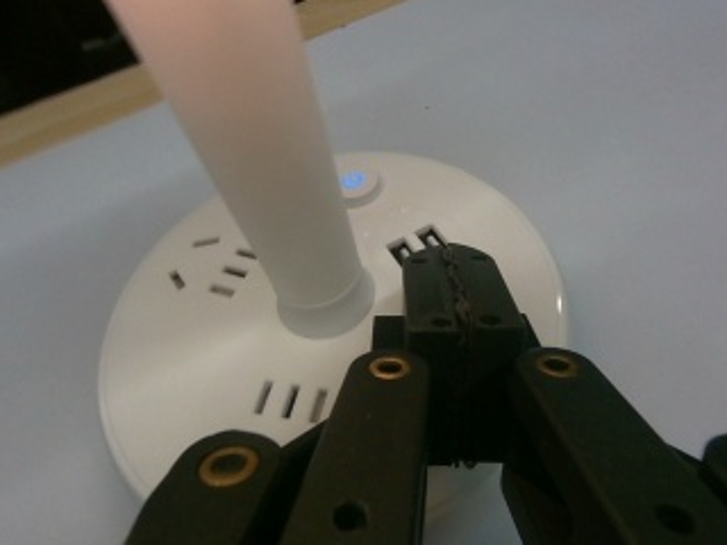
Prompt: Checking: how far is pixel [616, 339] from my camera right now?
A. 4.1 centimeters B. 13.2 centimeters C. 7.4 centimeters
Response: B

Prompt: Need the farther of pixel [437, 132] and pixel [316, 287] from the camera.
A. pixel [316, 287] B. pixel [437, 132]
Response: B

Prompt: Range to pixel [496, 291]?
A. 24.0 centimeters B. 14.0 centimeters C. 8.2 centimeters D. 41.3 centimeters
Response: C

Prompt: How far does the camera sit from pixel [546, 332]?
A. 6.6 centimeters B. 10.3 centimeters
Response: B

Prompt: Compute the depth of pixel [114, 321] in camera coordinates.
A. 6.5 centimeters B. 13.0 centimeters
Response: B

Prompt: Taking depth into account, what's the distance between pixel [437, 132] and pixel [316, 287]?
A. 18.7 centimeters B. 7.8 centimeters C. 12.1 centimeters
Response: C

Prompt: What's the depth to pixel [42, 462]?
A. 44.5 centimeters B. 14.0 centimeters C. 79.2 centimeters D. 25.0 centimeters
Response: B

